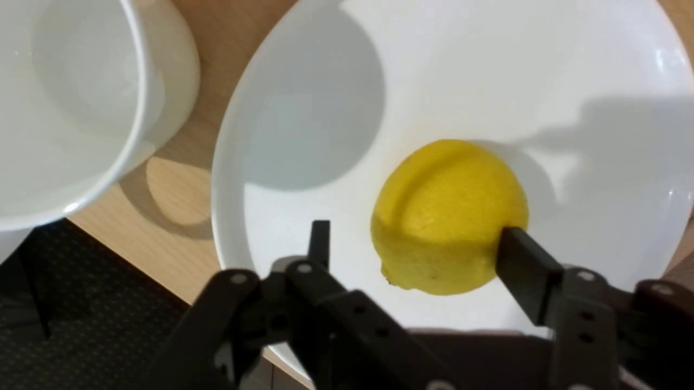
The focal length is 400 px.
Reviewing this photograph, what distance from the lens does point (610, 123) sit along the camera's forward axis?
215mm

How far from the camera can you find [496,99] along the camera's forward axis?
0.21 metres

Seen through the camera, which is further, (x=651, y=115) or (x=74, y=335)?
(x=74, y=335)

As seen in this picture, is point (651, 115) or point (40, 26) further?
point (651, 115)

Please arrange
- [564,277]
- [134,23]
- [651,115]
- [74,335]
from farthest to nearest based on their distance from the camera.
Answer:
[74,335] → [651,115] → [564,277] → [134,23]

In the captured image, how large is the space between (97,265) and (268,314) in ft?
3.42

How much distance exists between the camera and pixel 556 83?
0.679 ft

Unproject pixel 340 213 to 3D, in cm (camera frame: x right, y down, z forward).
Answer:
(-0.4, 0.9, 21.7)

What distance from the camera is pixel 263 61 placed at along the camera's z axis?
175 mm

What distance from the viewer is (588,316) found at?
0.09 meters

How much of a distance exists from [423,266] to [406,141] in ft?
0.23

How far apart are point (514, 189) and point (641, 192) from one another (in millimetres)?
104

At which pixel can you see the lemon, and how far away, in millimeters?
(450, 206), 172 millimeters

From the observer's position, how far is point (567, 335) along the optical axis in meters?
0.09

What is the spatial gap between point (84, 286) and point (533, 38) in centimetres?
111.1

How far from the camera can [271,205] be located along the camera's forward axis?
0.686 feet

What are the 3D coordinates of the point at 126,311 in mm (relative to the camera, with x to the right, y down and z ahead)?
(-563, 291, 1009)

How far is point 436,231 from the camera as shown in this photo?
171 mm

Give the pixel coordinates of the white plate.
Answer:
(541, 60)
